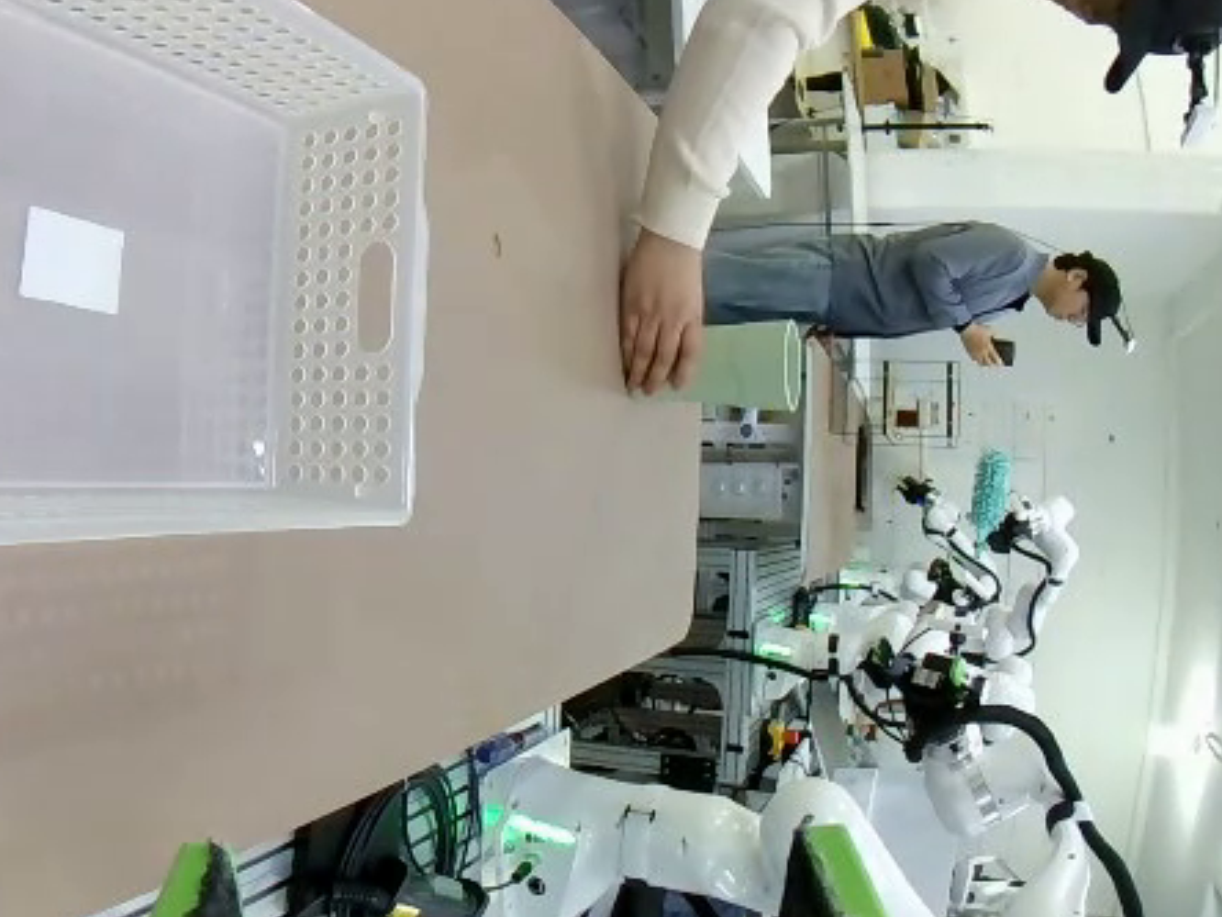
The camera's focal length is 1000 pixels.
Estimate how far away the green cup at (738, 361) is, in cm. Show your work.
Physical span: about 9.9 cm
Opposite edges: (700, 359), (802, 367)
Apparent span = sqrt((802 - 700)^2 + (367 - 359)^2) = 102 px
Distance = focal length * physical span / apparent span = 1000 * 9.9 / 102 = 97.1 cm
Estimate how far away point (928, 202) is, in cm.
386.0
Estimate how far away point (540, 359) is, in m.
0.744
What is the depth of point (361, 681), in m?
0.556
